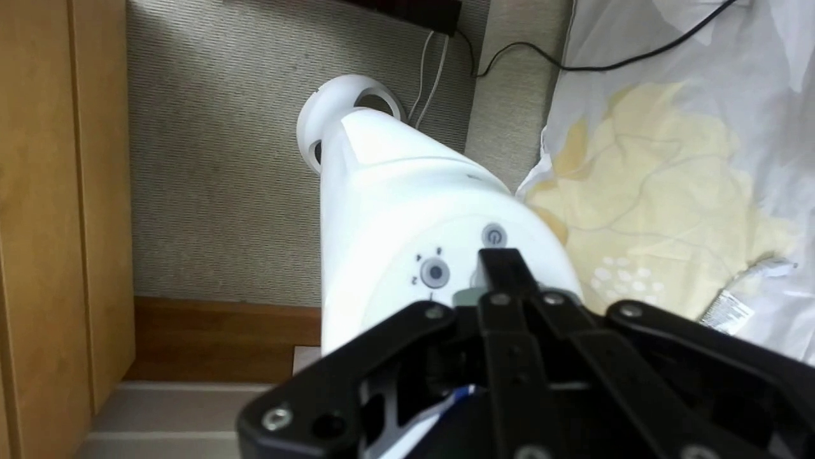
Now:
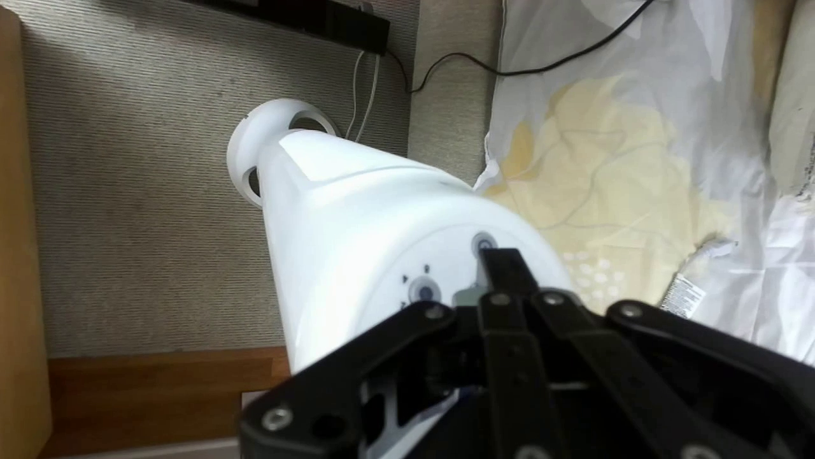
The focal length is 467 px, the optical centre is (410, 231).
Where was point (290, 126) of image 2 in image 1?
[356, 103]
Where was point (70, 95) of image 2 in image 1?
[164, 63]
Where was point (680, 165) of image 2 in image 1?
[740, 179]
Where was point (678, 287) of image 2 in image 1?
[722, 303]
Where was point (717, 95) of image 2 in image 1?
[794, 107]
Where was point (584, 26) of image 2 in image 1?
[652, 27]
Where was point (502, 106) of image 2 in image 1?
[561, 101]
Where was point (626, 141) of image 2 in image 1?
[682, 151]
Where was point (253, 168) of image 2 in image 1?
[319, 141]
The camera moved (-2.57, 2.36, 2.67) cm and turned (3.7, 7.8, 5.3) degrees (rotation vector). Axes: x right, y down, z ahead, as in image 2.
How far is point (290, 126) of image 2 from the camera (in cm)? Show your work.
In image 1: (356, 103)
Lens distortion: small
Corrected for the turn = (356, 103) rotated by (-3.7, -7.8, -5.3) degrees = (281, 140)
Parallax in y = 140 - 126 = 14 px
Pixels from centre = 140 - 231 = -91 px
Depth = (focal length * move down - pixels from centre * move ahead) / parallax = (467 * 2.36 - (-91) * 2.67) / 14 = (1102.12 - (-242.97)) / 14 = 1345.09 / 14 = 96.1 cm
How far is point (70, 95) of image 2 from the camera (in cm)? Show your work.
In image 1: (164, 63)
Lens distortion: small
Corrected for the turn = (164, 63) rotated by (-3.7, -7.8, -5.3) degrees = (68, 111)
Parallax in y = 111 - 95 = 16 px
Pixels from centre = 111 - 231 = -120 px
Depth = (focal length * move down - pixels from centre * move ahead) / parallax = (467 * 2.36 - (-120) * 2.67) / 16 = (1102.12 - (-320.4)) / 16 = 1422.52 / 16 = 88.9 cm
